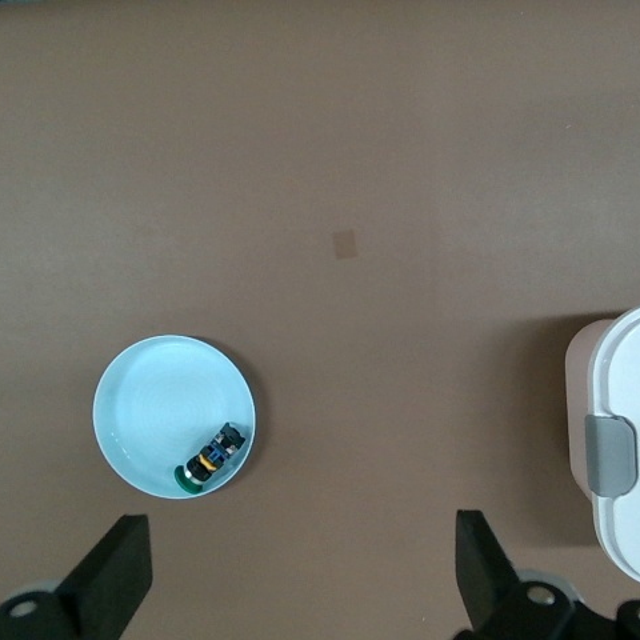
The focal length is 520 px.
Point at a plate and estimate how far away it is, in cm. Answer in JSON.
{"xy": [150, 392], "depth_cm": 58.7}
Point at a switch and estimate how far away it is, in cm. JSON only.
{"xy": [212, 458], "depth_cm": 55.1}
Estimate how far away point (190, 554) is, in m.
0.60
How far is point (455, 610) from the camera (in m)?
0.58
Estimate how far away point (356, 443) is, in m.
0.58
